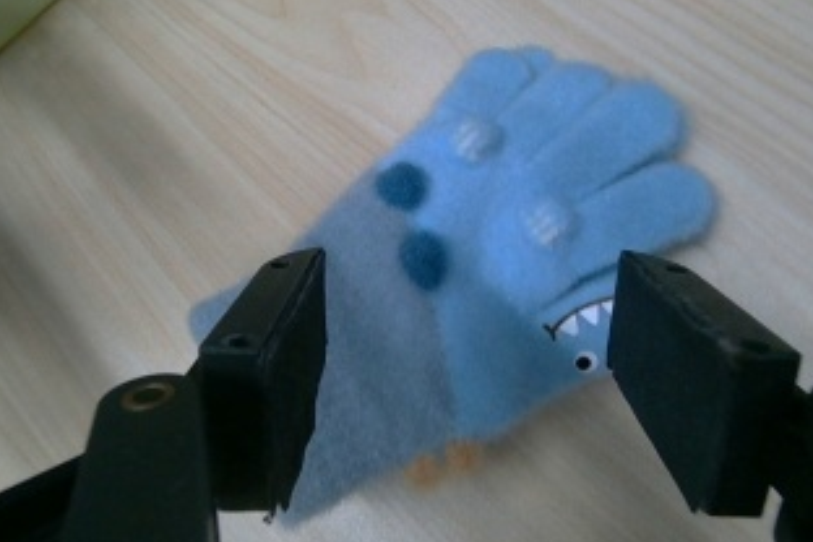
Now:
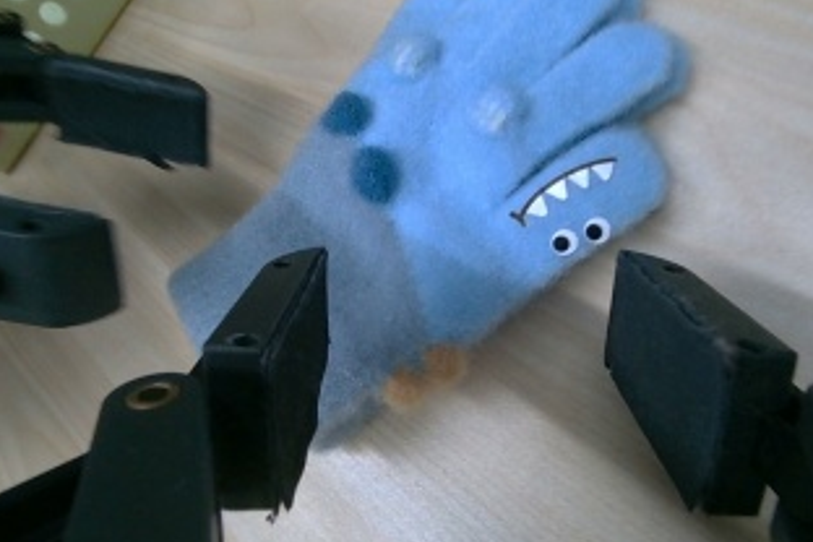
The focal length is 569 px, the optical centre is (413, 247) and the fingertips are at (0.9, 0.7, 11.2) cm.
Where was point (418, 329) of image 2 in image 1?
[446, 421]
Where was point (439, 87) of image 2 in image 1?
[496, 180]
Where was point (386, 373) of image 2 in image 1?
[411, 459]
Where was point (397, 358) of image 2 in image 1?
[423, 446]
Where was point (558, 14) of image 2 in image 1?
[620, 140]
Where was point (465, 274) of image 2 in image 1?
[495, 373]
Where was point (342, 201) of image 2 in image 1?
[382, 269]
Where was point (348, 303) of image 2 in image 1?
[380, 380]
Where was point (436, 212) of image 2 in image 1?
[476, 307]
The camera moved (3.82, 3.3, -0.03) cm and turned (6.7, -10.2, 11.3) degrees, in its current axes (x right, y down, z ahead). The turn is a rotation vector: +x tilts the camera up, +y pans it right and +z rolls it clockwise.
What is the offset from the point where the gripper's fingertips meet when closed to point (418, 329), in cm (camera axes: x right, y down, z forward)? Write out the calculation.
In image 1: (446, 421)
Lens distortion: small
Without the rotation = (446, 421) rotated by (-6.7, 10.2, -11.3) degrees = (597, 482)
Shift in x = 597 - 418 = 179 px
Pixels from centre = 597 - 413 = 184 px
Depth = (focal length × move right - pixels from centre × move ahead) / shift = (569 × 3.82 - 184 × (-0.03)) / 179 = (2173.58 - (-5.52)) / 179 = 2179.1 / 179 = 12.2 cm
Right of the camera = (x - centre x) × depth / focal length = (418 - 413) × 12.2 / 569 = 0.1 cm
Down from the camera = (y - centre y) × depth / focal length = (329 - 247) × 12.2 / 569 = 1.8 cm
From the fingertips = (right, down, depth) - fingertips = (0.1, 1.8, 12.2) - (0.9, 0.7, 11.2) = (-0.8, 1.1, 1.0) cm
If I closed now, would that point be between the fingertips? maybe
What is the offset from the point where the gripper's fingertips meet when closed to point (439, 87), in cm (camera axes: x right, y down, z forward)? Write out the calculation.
In image 1: (496, 180)
Lens distortion: small
Without the rotation = (496, 180) rotated by (-6.7, 10.2, -11.3) degrees = (593, 220)
Shift in x = 593 - 439 = 154 px
Pixels from centre = 593 - 413 = 180 px
Depth = (focal length × move right - pixels from centre × move ahead) / shift = (569 × 3.82 - 180 × (-0.03)) / 154 = (2173.58 - (-5.4)) / 154 = 2178.98 / 154 = 14.1 cm
Right of the camera = (x - centre x) × depth / focal length = (439 - 413) × 14.1 / 569 = 0.6 cm
Down from the camera = (y - centre y) × depth / focal length = (87 - 247) × 14.1 / 569 = -4.0 cm
From the fingertips = (right, down, depth) - fingertips = (0.6, -4.0, 14.1) - (0.9, 0.7, 11.2) = (-0.3, -4.7, 2.9) cm
If I closed now, would that point be between the fingertips? no
